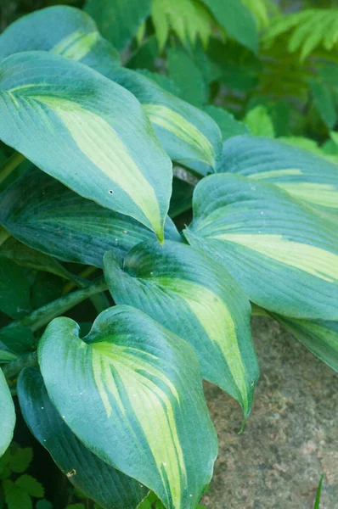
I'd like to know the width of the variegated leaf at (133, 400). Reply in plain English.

The variegated leaf at (133, 400) has a width of 10.5 cm.

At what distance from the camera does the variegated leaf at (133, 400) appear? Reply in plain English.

From the viewpoint of this photo, the variegated leaf at (133, 400) is 69.9 cm away.

